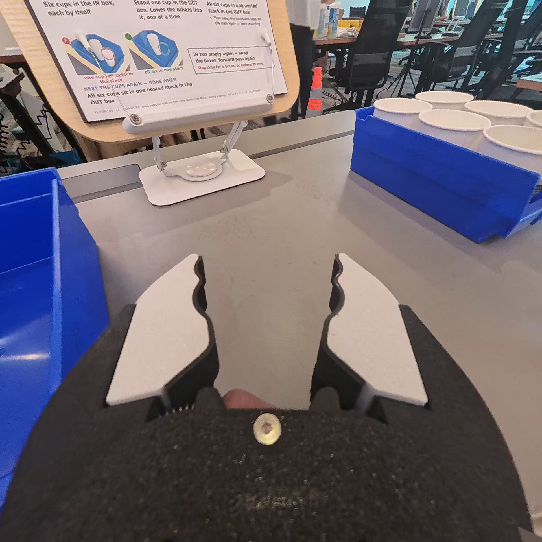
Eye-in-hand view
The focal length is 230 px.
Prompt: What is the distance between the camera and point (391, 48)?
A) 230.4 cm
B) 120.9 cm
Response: A

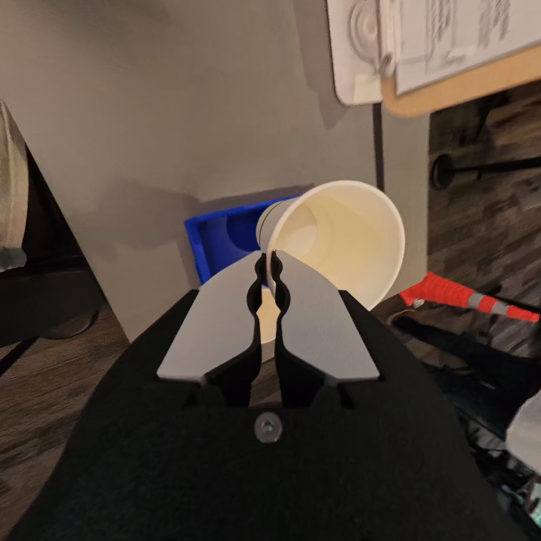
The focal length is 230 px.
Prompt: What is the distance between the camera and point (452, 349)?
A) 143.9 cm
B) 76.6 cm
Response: A

